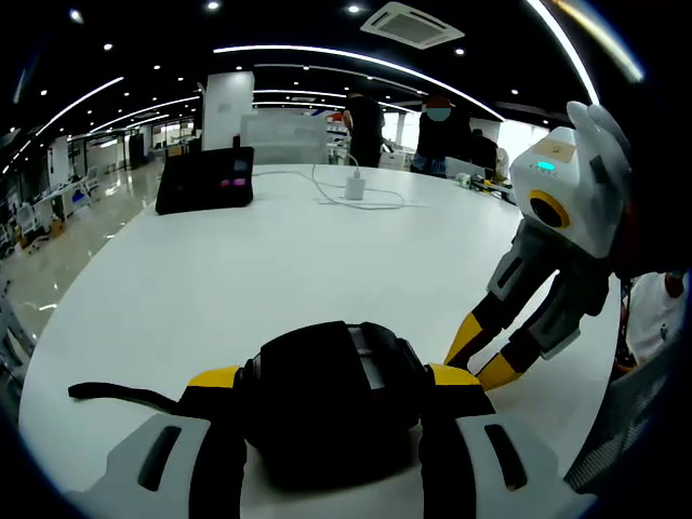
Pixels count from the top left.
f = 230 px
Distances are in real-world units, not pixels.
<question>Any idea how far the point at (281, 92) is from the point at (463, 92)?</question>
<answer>Around 455.6 cm.</answer>
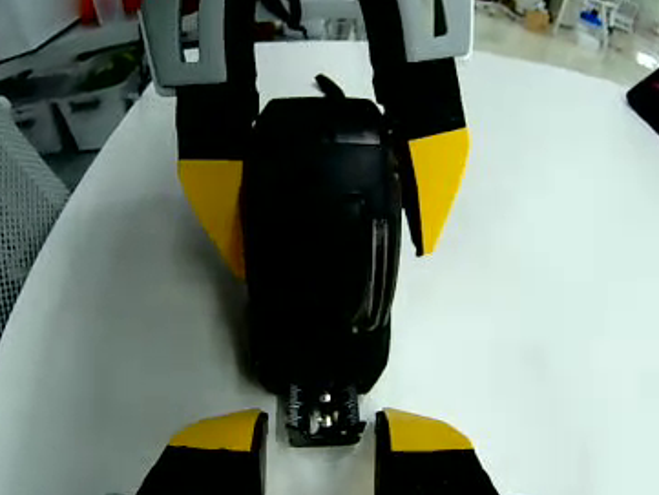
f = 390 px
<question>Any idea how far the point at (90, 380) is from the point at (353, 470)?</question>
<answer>Around 11.3 cm.</answer>
